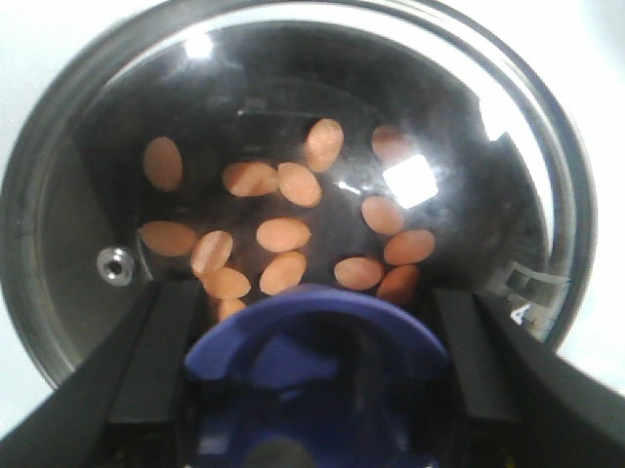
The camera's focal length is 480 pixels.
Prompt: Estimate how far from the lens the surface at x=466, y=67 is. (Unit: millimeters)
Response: around 209 millimeters

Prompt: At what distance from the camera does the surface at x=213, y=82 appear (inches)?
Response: around 8.0 inches

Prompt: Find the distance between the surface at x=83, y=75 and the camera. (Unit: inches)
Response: around 6.5 inches

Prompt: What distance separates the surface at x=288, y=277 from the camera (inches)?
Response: around 9.4 inches

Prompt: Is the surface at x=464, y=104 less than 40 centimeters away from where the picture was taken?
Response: yes

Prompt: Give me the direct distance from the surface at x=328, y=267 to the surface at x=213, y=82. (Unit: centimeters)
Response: around 10.4 centimeters

